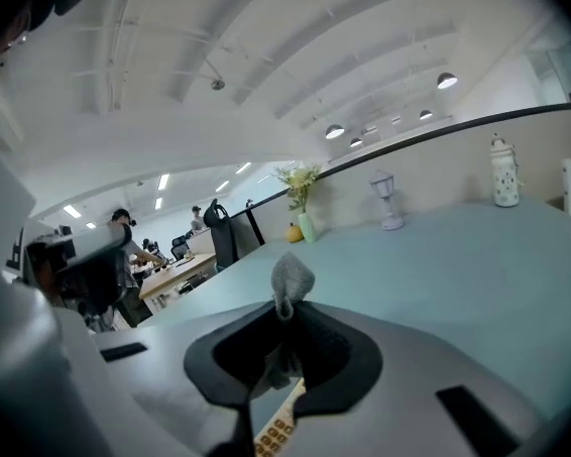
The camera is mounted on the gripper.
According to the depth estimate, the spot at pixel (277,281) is 10.1 centimeters from the camera.
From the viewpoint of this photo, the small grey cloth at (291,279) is 10.1 centimeters away.
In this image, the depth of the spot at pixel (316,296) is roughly 28.5 centimeters.
